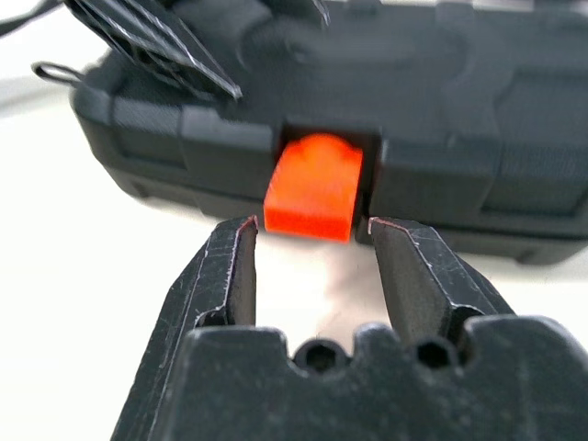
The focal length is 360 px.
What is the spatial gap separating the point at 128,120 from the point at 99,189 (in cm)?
6.1

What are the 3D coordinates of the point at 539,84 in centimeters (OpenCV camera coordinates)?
(9.5, -5.0, 13.7)

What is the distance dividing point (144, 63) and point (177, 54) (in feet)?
0.065

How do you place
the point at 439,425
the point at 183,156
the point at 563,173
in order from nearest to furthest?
the point at 439,425, the point at 563,173, the point at 183,156

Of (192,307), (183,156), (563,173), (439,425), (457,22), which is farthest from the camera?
(457,22)

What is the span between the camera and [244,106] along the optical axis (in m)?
0.133

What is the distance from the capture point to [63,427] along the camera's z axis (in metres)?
0.119

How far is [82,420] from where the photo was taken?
0.121 meters

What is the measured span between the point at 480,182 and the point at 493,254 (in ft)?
0.148

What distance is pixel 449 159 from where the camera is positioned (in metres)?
0.115

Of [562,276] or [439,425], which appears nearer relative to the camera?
[439,425]

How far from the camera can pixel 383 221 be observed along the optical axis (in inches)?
4.21

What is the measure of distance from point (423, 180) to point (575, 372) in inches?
3.08

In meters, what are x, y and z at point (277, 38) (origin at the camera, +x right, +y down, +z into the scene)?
(-0.005, -0.081, 0.164)

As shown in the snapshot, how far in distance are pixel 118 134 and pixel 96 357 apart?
0.282 ft

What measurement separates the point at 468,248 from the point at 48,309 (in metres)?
0.170

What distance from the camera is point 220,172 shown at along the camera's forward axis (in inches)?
5.47

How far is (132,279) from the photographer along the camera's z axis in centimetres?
15.4

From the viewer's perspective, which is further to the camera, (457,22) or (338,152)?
(457,22)

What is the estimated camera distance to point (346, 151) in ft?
0.406

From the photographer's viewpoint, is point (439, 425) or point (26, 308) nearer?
point (439, 425)

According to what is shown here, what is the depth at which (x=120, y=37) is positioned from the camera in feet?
0.429

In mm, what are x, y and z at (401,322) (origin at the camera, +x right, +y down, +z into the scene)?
(25, 23, 79)
